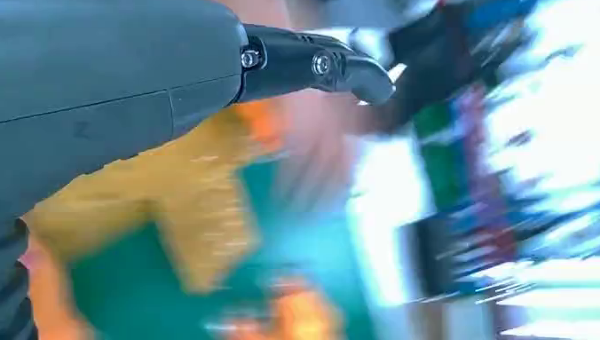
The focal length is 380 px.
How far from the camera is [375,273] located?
886 mm

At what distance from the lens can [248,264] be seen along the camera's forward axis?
0.496m

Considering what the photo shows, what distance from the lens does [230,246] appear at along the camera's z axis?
0.468 metres

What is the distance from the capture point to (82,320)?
306 millimetres

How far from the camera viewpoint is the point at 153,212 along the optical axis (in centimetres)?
38.0

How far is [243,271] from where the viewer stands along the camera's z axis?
19.17 inches

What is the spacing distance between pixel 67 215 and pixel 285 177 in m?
0.340

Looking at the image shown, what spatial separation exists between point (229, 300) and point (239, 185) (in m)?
0.145

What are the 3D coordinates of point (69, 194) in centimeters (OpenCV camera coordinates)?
(-19.3, 2.1, 31.0)

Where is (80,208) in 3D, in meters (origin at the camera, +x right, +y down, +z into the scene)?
(-0.188, 0.033, 0.316)

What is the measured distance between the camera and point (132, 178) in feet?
1.184

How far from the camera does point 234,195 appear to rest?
0.484 m

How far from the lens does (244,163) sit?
513 millimetres

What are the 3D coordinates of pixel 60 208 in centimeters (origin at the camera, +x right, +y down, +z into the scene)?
(-19.6, 3.1, 30.3)
